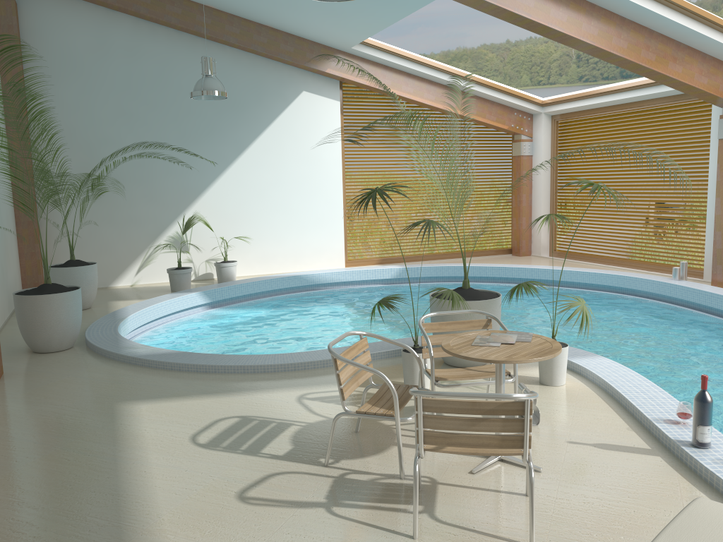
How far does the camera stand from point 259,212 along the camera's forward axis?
463 inches

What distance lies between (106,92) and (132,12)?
1378mm

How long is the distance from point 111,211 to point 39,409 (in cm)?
648

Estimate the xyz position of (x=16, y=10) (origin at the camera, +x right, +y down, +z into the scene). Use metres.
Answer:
(-5.36, -4.06, 9.73)

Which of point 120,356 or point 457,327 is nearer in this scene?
point 457,327

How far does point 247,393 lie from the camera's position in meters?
5.16

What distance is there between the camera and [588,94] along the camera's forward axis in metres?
11.7

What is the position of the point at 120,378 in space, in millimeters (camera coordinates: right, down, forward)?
(-2180, 974, 5662)

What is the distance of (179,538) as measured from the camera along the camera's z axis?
3.06m

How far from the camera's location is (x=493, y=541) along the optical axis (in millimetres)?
2955

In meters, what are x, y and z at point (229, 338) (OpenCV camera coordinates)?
(-1.72, 0.88, 8.13)

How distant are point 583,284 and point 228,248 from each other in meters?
6.21

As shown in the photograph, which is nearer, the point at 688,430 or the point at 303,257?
the point at 688,430

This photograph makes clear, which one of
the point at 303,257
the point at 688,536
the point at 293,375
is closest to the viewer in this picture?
the point at 688,536

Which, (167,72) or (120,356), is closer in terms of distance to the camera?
(120,356)

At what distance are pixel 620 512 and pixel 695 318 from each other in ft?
20.6

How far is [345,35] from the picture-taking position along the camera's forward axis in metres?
10.8

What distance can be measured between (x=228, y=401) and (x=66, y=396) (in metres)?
1.41

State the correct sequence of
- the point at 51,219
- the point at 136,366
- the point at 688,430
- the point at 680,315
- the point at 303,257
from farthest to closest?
the point at 303,257
the point at 51,219
the point at 680,315
the point at 136,366
the point at 688,430

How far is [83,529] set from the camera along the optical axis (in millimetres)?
3154

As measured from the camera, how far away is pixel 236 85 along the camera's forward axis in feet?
37.1

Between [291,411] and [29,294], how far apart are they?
3.58 meters

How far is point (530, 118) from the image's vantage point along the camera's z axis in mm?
13445
